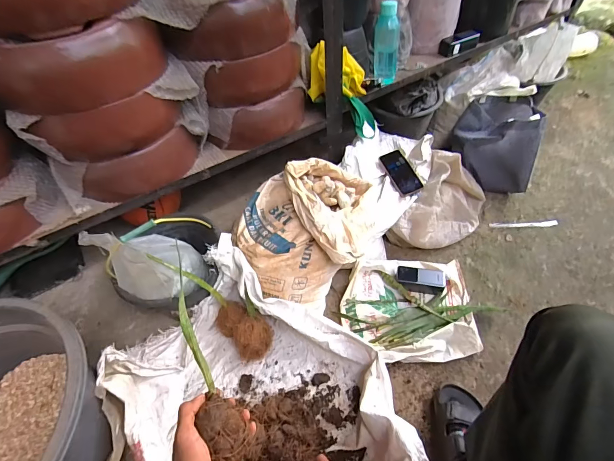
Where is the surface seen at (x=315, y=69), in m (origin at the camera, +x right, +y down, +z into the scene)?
(0.023, -0.447, 0.926)

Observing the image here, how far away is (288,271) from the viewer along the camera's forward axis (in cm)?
81.6

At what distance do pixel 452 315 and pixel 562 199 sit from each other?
58.7 cm

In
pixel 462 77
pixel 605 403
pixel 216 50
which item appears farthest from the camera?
pixel 462 77

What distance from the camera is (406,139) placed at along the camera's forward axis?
3.773ft

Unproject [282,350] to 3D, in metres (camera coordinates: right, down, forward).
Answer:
(-0.063, 0.313, 0.870)

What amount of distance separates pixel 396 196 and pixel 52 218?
2.951ft

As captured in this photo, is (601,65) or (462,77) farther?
(601,65)

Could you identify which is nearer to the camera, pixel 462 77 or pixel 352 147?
pixel 352 147

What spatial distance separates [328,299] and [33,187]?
0.74m

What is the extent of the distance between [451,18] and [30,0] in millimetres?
1102

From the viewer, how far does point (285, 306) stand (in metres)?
0.83

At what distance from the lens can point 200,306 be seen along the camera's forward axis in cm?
84.4

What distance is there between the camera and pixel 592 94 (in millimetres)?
1326

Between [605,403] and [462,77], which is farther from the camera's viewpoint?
[462,77]

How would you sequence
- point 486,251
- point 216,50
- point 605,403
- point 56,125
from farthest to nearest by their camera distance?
point 486,251 > point 216,50 > point 56,125 > point 605,403

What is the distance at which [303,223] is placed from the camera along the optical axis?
0.79m

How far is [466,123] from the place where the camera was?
1.16 meters

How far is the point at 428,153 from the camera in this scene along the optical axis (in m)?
1.05

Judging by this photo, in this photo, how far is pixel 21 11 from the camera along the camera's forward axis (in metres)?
0.57

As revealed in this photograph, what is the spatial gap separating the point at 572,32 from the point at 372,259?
100.0cm

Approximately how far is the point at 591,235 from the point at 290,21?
3.395 feet

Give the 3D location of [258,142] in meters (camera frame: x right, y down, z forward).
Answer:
(-0.140, -0.252, 0.956)
